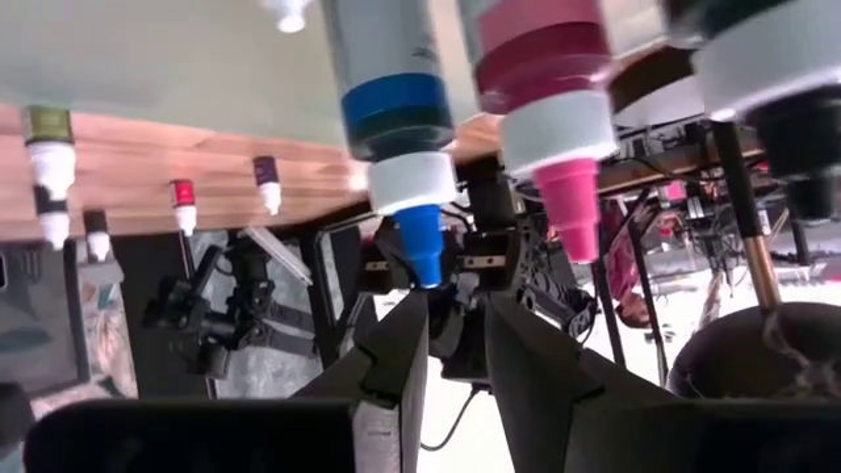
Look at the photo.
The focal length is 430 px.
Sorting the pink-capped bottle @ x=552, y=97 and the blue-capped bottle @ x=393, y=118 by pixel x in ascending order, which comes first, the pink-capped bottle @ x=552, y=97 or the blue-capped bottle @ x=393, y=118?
the blue-capped bottle
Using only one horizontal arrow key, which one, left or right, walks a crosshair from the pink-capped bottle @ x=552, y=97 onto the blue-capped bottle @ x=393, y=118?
left
